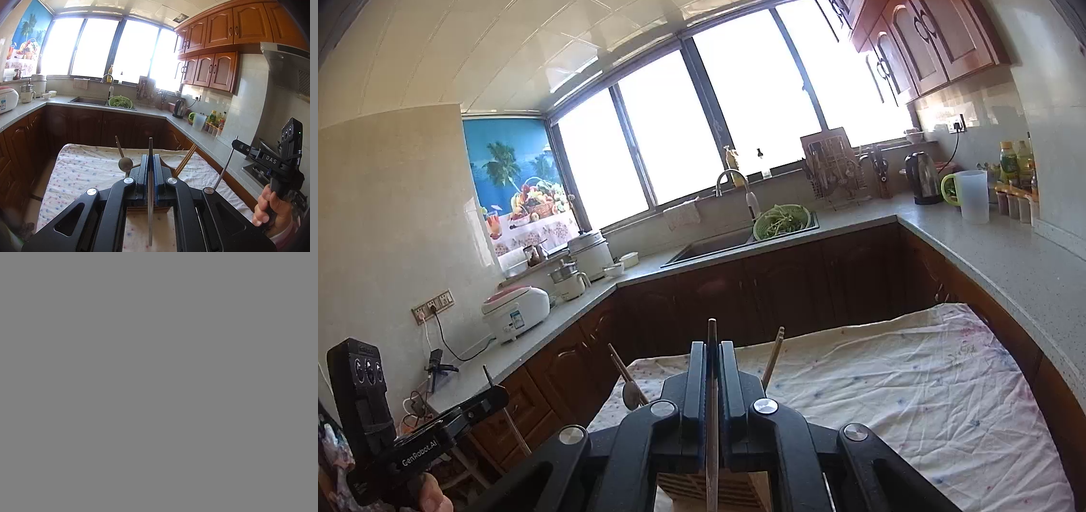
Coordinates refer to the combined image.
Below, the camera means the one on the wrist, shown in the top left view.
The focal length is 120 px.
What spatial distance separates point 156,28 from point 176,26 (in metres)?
0.359

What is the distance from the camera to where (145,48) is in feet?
5.636

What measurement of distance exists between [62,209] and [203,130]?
1.344 meters

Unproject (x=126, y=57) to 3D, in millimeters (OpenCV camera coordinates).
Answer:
(-448, -1115, 1678)

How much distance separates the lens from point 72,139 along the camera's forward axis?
1.139m

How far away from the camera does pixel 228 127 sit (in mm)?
959

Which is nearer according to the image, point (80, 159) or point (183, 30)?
point (80, 159)

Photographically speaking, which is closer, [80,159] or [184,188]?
[184,188]

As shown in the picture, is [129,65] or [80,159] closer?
[80,159]

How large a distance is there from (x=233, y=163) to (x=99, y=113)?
1268 mm

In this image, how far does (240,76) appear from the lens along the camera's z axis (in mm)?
821

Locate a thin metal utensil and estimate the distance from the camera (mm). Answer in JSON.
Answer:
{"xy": [150, 204], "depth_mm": 103}

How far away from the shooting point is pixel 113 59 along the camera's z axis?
160.9cm

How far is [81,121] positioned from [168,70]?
1633mm

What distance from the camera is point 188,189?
70 millimetres

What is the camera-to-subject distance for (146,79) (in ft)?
5.222

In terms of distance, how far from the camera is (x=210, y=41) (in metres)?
0.946

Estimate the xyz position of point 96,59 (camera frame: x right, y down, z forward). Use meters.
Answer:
(-0.924, -1.081, 1.532)

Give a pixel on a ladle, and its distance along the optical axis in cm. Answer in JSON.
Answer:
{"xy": [125, 164], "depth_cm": 26.5}
